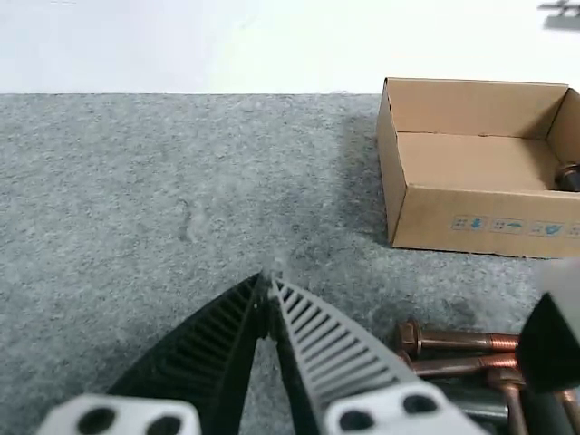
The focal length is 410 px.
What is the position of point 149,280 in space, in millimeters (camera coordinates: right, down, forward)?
(-86, 38, 251)

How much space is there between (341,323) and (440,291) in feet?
0.53

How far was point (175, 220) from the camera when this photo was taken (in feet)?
0.95

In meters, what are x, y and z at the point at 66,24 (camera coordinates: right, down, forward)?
(-0.212, -0.183, 0.388)

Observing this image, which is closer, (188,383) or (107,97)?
(188,383)

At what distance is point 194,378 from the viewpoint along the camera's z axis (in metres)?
0.09

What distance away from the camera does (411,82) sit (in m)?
0.33

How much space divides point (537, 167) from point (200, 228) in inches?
10.61

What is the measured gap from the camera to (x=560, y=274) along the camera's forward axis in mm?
113

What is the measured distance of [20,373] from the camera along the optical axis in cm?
20.8

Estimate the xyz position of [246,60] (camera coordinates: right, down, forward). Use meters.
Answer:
(-0.043, -0.158, 0.410)

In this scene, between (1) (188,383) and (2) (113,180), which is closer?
(1) (188,383)

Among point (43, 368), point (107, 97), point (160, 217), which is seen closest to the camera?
point (43, 368)

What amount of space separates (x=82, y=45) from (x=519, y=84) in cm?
39.8

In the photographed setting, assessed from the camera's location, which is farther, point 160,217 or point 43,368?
point 160,217

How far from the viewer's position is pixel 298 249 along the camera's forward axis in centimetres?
26.9

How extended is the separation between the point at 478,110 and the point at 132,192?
0.29 m

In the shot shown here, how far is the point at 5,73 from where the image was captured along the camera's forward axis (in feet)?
1.38

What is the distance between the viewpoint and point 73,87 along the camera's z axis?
0.43 metres

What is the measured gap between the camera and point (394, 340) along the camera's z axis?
220 mm

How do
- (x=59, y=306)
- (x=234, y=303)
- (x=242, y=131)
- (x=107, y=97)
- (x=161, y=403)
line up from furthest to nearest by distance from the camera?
(x=107, y=97), (x=242, y=131), (x=59, y=306), (x=234, y=303), (x=161, y=403)

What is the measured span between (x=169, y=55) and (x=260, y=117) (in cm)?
11.2

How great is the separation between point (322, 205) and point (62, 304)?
17.8 cm
